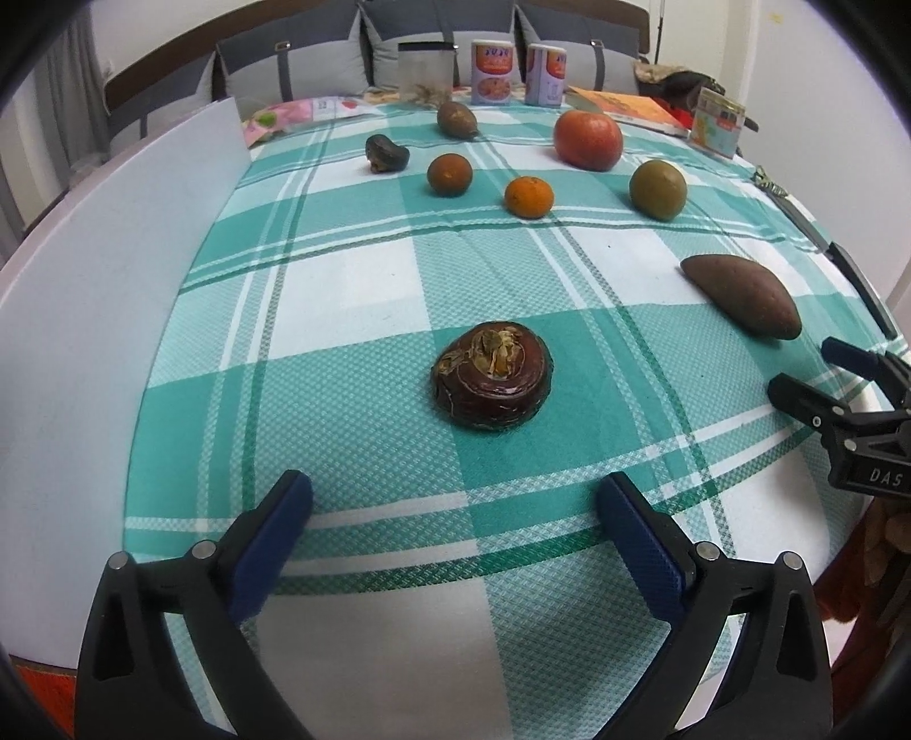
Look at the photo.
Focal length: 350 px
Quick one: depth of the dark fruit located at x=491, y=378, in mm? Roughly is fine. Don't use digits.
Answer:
One hundred thirteen millimetres.
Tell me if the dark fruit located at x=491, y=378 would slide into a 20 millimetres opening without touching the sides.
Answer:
No.
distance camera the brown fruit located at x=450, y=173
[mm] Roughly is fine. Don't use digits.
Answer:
Two hundred eleven millimetres.
